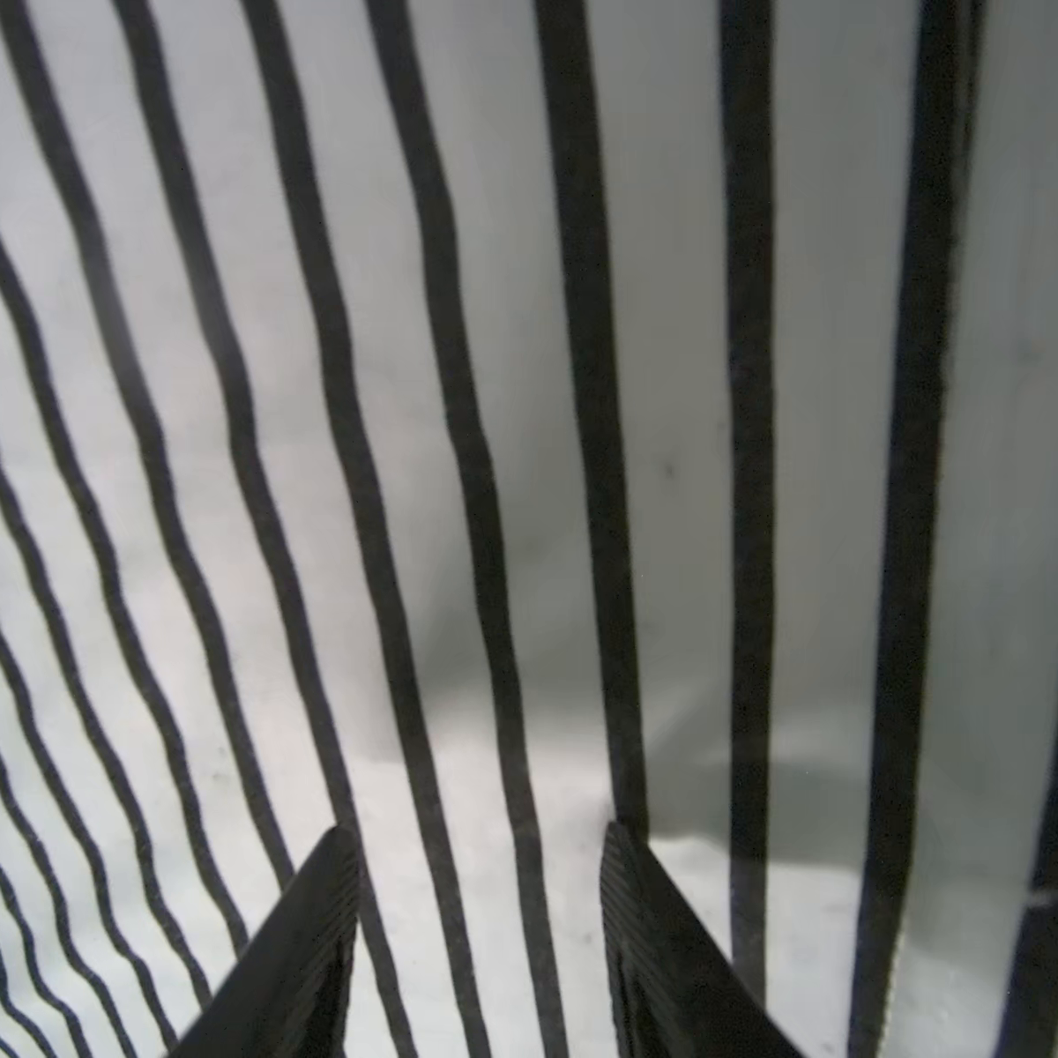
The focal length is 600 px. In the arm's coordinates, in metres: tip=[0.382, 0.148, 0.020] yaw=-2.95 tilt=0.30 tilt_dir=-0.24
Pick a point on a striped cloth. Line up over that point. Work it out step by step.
Striped cloth: pixel (462, 428)
Going straight down, the gripper lands at: (489, 796)
Error right in the picture: about -0.004 m
Error up in the picture: about 0.062 m
Picture right, in the arm's axes = (cos(yaw), sin(yaw)) = (cos(-2.95), sin(-2.95)) = (-0.982, -0.190)
Picture up, in the arm's axes = (-sin(yaw), cos(yaw)) = (0.190, -0.982)
Move = error right * picture right + error up * picture up = -0.004 * (-0.982, -0.190) + 0.062 * (0.190, -0.982) = (0.016, -0.060) m
New position = tip + move = (0.382, 0.148) + (0.016, -0.060) = (0.398, 0.088) m
Distance to move = sqrt(0.016^2 + (-0.060)^2) = 0.062 m
Lined up already (within 0.02 m)? 0.062 >= 0.02, so no
